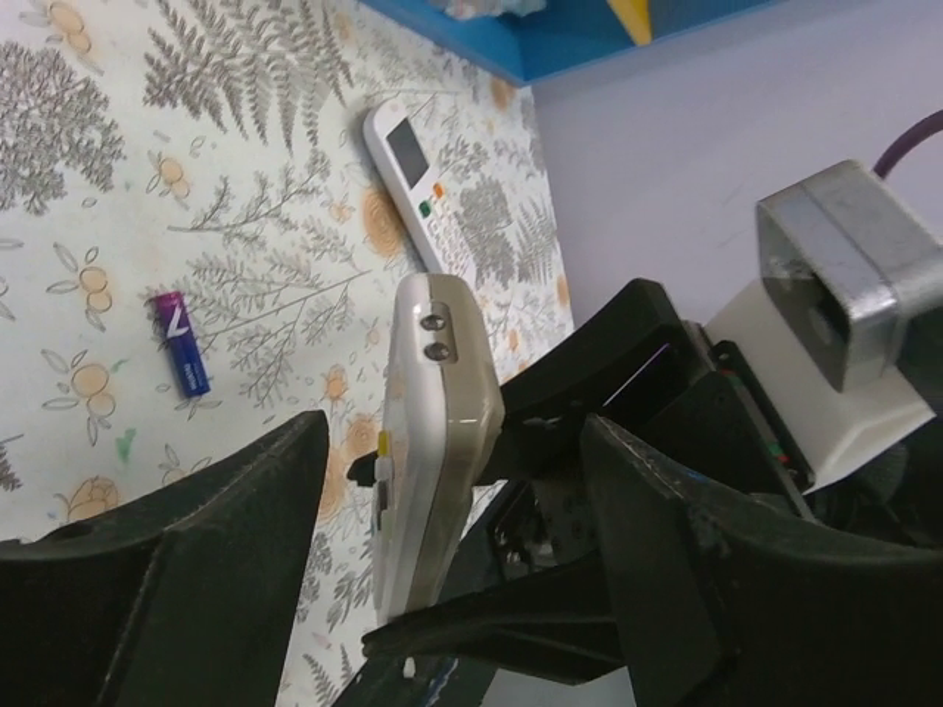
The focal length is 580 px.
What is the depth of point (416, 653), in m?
0.17
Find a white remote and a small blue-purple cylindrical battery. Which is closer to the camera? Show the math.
White remote: at (423, 205), depth ≈ 38.0 cm
Small blue-purple cylindrical battery: at (171, 310), depth ≈ 22.6 cm
Compare the depths: 22.6 < 38.0
Answer: small blue-purple cylindrical battery
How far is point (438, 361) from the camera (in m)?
0.12
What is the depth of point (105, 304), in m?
0.21
